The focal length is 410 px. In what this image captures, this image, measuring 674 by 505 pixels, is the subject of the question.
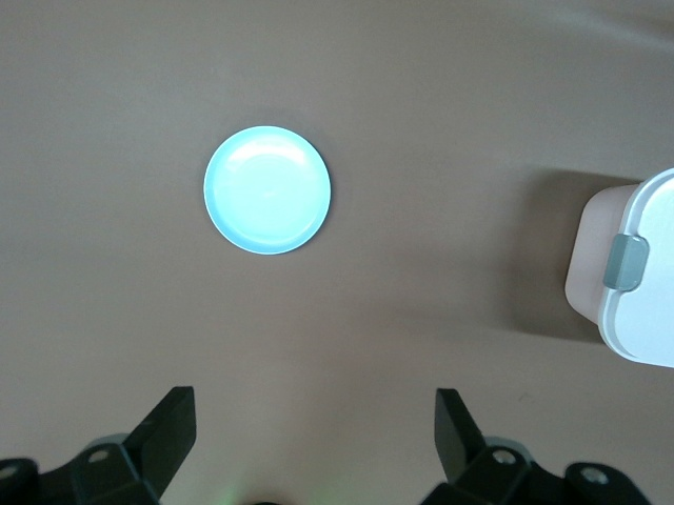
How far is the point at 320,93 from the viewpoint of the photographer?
0.59 m

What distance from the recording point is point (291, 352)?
25.88 inches

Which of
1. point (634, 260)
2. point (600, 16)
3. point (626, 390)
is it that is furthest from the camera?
point (626, 390)

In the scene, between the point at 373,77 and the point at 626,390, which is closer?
the point at 373,77

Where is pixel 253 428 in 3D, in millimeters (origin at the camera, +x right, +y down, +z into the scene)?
(-146, 288, 682)

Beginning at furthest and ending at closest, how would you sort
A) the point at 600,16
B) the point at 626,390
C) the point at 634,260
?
the point at 626,390, the point at 600,16, the point at 634,260

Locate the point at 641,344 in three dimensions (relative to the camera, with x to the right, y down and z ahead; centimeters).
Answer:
(36.4, 10.6, 48.8)

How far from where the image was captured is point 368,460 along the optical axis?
690 mm

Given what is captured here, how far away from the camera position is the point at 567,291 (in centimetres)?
62.2

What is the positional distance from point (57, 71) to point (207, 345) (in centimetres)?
46.3

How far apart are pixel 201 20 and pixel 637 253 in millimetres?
642

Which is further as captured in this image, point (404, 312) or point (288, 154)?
point (404, 312)

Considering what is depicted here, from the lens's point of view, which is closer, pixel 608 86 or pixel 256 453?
pixel 608 86

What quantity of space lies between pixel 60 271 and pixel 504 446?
0.72 m

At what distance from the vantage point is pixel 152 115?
59.6cm

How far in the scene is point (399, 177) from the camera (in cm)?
60.9

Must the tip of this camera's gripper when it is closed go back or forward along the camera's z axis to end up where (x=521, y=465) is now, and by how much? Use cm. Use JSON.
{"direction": "back", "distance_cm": 6.3}

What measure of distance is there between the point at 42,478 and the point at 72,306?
2.129 feet

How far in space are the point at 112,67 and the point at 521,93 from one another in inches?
23.39

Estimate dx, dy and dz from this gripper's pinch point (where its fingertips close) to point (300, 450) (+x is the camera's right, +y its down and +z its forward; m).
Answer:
(-0.057, 0.266, 0.524)

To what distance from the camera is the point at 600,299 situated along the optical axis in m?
0.51

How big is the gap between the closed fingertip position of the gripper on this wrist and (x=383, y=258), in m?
0.48

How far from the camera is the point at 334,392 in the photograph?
0.67 metres

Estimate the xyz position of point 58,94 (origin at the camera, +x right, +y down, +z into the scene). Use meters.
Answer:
(-0.413, -0.239, 0.592)

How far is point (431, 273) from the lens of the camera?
24.94 inches

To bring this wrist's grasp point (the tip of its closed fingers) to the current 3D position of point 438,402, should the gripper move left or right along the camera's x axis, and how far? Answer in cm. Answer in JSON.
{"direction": "right", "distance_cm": 4.6}

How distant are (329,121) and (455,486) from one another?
0.57 meters
